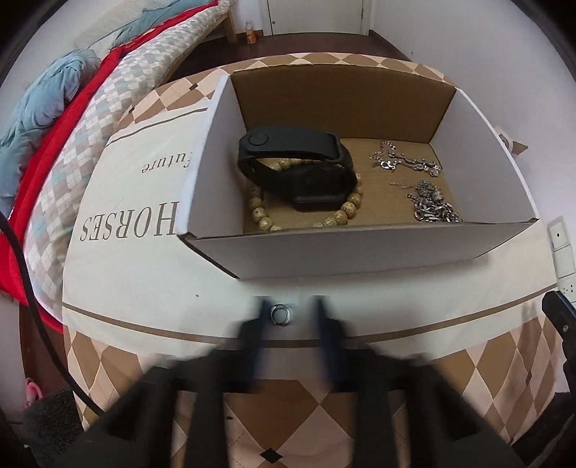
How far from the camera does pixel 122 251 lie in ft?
0.491

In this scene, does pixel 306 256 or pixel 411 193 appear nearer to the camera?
pixel 306 256

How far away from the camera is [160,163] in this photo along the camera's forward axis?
0.588 ft

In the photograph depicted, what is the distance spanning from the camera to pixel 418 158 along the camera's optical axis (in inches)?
6.23

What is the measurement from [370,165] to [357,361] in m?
0.142

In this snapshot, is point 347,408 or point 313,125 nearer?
point 347,408

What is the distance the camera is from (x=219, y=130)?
99 mm

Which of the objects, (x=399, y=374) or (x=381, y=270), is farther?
(x=381, y=270)

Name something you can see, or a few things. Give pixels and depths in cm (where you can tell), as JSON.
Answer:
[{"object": "wooden bead bracelet", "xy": [263, 216]}, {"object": "small silver ring", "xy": [281, 314]}, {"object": "black wristband", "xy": [295, 169], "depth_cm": 13.9}, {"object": "open cardboard box", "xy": [360, 248], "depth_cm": 8.4}]

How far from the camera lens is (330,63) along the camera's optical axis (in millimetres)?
106

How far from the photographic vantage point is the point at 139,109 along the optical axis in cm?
23.2

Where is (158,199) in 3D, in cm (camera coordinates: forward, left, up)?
(16.3, 11.3, 3.8)

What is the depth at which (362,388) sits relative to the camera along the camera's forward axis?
0.181 feet

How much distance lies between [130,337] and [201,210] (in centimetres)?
12.9

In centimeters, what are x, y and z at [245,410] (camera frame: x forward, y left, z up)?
(10.6, 2.7, -10.3)

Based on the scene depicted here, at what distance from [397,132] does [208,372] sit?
209 mm

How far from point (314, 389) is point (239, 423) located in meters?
0.054

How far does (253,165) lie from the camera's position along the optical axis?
4.43 inches
